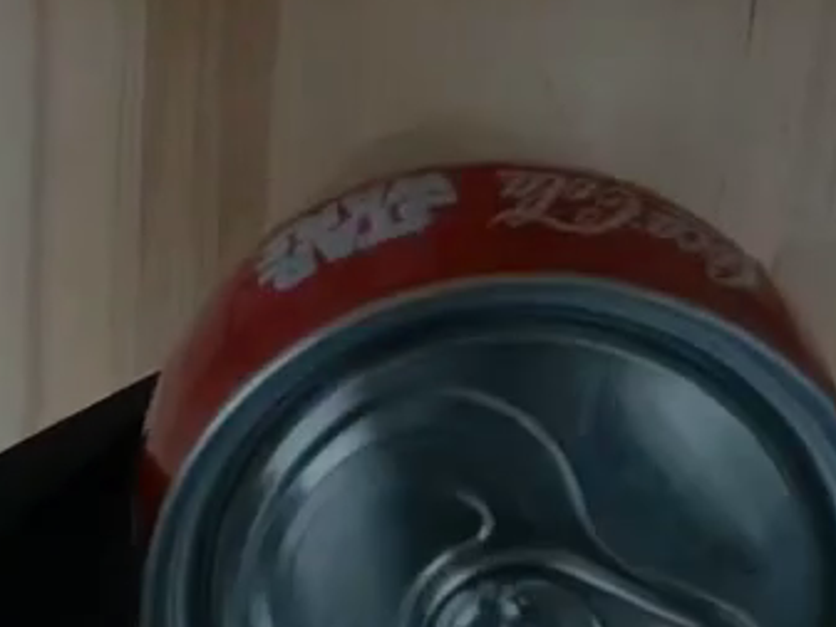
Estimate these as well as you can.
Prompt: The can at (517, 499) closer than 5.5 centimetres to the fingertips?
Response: Yes.

